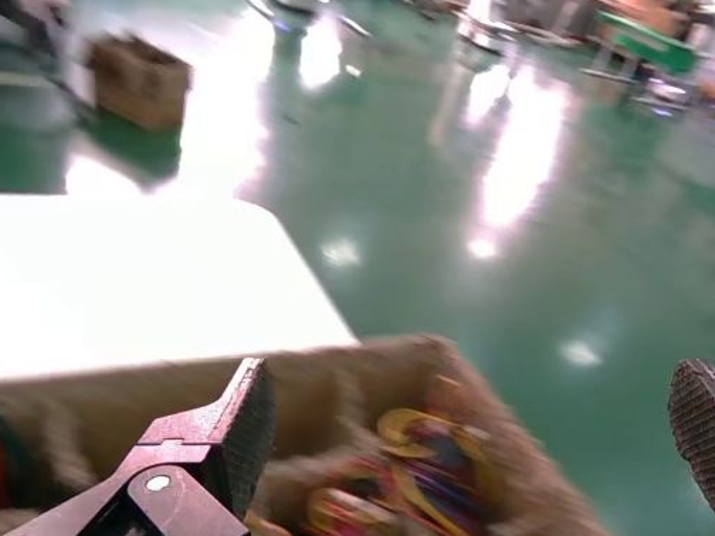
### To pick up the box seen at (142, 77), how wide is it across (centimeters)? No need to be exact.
47 cm

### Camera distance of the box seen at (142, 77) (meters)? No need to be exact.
The box seen at (142, 77) sits about 2.78 m away.

